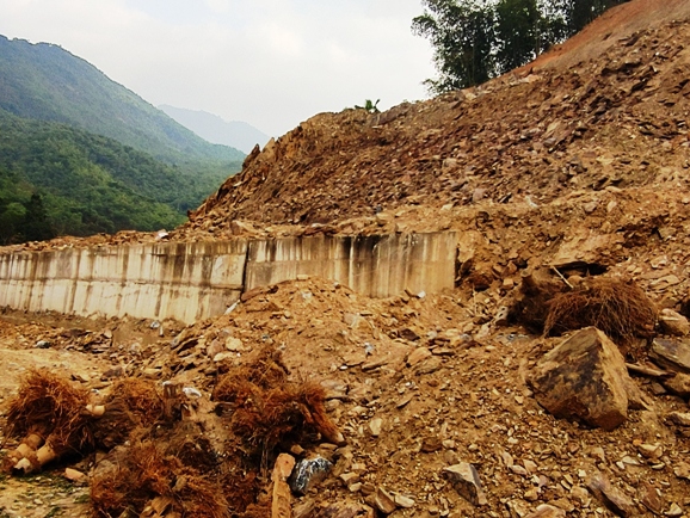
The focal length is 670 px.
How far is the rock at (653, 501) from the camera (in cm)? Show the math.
Opposite edges: (642, 489), (662, 510)
Physical size ≈ 17.9 cm
Size in pixels = √((662 − 642)² + (510 − 489)²) = 29 px
Depth = focal length × physical size ÷ size in pixels = 670 × 17.9 ÷ 29 = 413.6 cm
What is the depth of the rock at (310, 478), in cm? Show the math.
Opposite edges: (291, 491), (330, 460)
Physical size ≈ 38.3 cm
Size in pixels = √((330 − 291)² + (491 − 460)²) = 50 px
Depth = focal length × physical size ÷ size in pixels = 670 × 38.3 ÷ 50 = 513.2 cm
